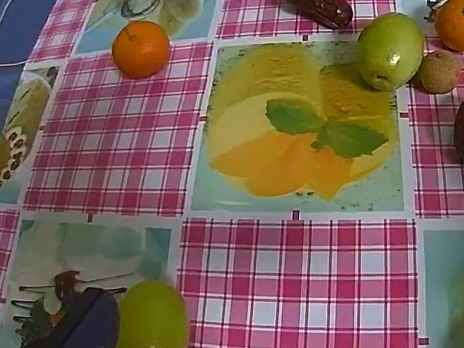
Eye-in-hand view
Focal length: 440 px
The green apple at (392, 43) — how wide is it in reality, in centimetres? 3.6
